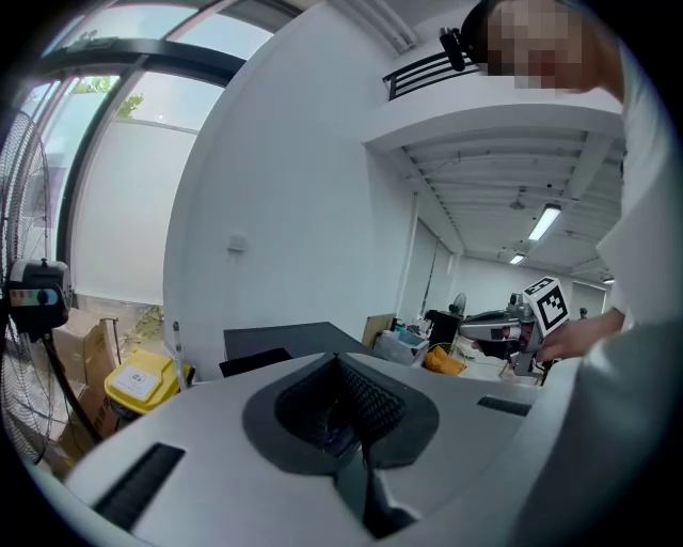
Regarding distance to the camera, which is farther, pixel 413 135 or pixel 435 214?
pixel 435 214

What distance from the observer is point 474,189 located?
5.420 feet

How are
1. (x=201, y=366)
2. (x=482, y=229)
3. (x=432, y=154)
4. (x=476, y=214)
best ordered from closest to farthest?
(x=201, y=366) → (x=432, y=154) → (x=476, y=214) → (x=482, y=229)

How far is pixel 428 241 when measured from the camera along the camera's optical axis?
297.2 centimetres

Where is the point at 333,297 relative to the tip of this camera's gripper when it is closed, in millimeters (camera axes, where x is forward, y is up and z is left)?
(1217, -125, 50)

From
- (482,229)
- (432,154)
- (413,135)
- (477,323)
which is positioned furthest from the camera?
(482,229)

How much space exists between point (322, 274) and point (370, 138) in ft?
4.143

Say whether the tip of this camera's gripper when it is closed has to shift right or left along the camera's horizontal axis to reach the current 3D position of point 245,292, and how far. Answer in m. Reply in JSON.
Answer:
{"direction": "left", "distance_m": 0.552}

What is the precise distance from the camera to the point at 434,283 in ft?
12.121

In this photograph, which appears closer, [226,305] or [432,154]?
[226,305]

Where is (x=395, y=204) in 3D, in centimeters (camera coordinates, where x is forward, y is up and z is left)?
(166.9, 80.5, -64.0)

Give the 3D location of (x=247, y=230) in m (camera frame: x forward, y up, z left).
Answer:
(0.813, 0.257, 0.510)

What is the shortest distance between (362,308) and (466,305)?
4.831 meters

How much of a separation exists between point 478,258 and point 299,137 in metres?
5.894

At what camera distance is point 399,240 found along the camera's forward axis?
1.851m

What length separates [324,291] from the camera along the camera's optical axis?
125.8 centimetres

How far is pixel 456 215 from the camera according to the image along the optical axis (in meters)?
2.577

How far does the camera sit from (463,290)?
4484mm

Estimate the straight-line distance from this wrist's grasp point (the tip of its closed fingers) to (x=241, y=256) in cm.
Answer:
91.6

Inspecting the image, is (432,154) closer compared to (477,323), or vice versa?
(477,323)

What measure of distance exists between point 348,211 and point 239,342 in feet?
3.799

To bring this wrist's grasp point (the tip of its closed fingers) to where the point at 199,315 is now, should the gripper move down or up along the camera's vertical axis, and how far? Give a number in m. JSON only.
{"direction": "down", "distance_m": 0.165}

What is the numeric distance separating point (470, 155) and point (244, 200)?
2.087 m

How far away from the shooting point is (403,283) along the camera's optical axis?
2049 millimetres

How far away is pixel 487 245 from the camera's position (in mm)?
3407

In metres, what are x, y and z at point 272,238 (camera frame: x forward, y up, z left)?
(0.918, 0.225, 0.396)

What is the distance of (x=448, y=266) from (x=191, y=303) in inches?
219.73
